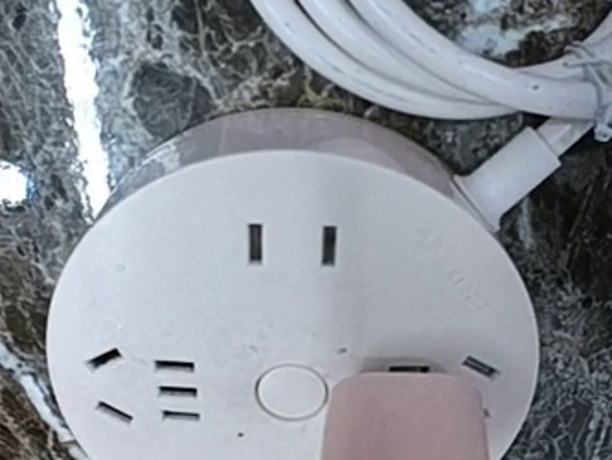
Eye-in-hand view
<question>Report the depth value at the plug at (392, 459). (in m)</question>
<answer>approximately 0.084m</answer>
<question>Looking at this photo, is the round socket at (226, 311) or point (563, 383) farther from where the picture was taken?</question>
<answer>point (563, 383)</answer>
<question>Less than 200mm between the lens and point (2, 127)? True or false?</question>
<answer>true</answer>
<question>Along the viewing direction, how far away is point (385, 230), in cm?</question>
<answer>approximately 10.7cm</answer>
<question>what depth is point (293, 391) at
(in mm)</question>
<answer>approximately 119mm</answer>
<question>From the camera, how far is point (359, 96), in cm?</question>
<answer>approximately 12.6cm</answer>
